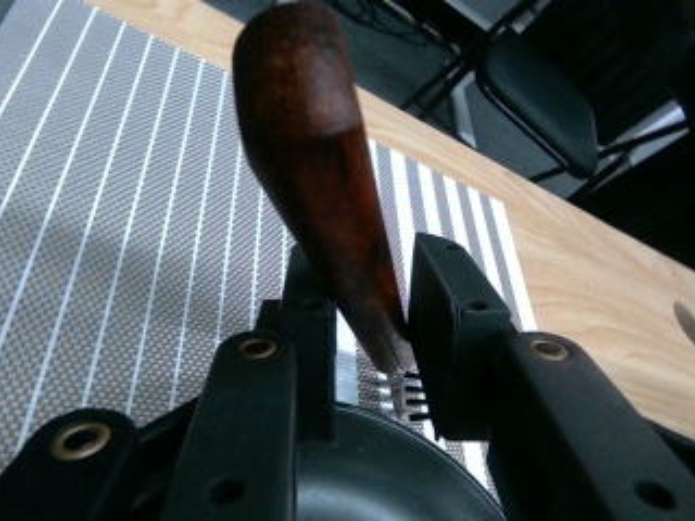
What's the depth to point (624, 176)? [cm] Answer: 143.9cm
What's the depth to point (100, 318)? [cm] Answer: 15.0cm
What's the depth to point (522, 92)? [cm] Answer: 103.3cm
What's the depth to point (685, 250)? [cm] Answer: 133.6cm
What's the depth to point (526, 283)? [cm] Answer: 31.4cm
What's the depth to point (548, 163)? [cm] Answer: 199.8cm
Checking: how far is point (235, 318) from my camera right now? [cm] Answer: 17.8cm
